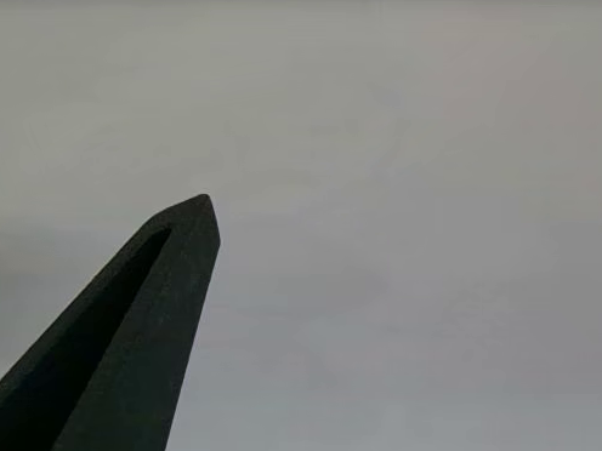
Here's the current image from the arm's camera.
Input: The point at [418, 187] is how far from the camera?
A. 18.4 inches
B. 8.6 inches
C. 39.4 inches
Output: A. 18.4 inches
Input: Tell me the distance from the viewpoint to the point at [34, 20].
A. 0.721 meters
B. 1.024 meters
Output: A. 0.721 meters
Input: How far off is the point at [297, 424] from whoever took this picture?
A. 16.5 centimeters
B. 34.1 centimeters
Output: B. 34.1 centimeters
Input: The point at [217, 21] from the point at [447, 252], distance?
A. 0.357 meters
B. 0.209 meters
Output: A. 0.357 meters
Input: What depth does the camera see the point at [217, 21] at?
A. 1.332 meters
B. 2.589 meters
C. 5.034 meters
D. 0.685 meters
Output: D. 0.685 meters
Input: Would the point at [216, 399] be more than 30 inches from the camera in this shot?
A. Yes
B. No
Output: B. No
